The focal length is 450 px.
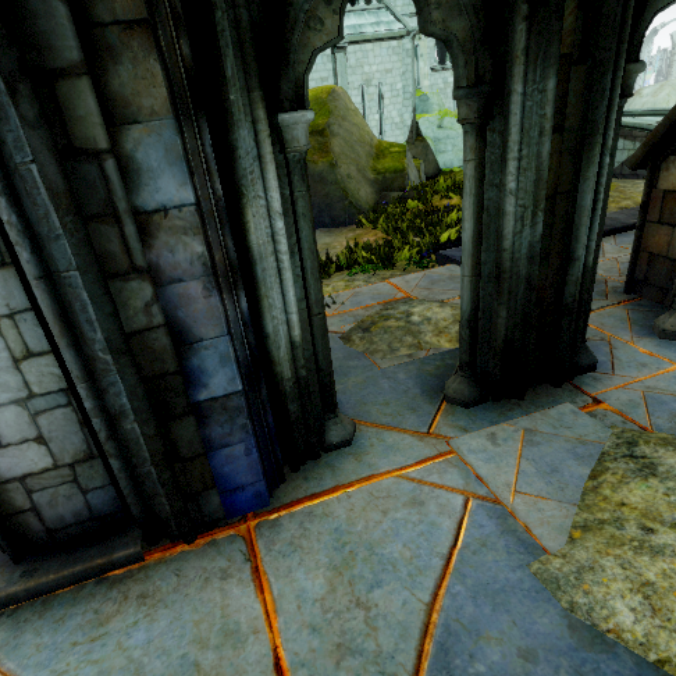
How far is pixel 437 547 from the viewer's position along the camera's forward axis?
247 centimetres

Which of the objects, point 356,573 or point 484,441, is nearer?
point 356,573

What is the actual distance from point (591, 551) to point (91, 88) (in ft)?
10.1

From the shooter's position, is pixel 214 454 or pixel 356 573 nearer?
pixel 356 573

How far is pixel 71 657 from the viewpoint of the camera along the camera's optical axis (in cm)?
209

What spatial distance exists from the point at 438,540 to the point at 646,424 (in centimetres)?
181

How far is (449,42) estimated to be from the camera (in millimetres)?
2513

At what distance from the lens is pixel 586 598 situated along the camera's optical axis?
2129 millimetres

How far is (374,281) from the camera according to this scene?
645 centimetres

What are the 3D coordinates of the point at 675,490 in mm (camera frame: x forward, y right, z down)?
(2513, 1823, 828)

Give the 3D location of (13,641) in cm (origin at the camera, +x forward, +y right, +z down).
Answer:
(218, -167, 156)

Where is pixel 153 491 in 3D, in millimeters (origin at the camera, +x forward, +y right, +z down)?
(2451, -1045, 869)

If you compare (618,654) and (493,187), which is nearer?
(618,654)

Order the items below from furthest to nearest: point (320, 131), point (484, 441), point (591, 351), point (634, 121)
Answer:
point (634, 121) → point (320, 131) → point (591, 351) → point (484, 441)

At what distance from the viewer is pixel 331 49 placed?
75.0 feet

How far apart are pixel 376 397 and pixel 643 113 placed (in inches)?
953

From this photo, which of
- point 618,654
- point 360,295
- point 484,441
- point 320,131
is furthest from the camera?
point 320,131

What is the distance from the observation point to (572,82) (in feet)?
9.00

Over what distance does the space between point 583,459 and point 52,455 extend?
317 centimetres

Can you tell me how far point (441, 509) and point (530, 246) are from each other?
179 centimetres

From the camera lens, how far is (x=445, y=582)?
229cm

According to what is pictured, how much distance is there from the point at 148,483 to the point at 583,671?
2.22m

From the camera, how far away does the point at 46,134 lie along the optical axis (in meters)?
1.63
